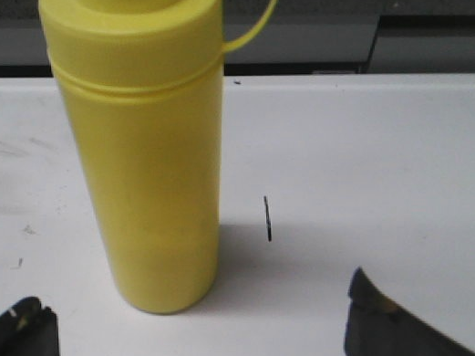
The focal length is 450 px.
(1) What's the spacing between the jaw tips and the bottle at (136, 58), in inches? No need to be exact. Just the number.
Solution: 3
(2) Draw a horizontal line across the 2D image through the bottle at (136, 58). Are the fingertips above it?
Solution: no
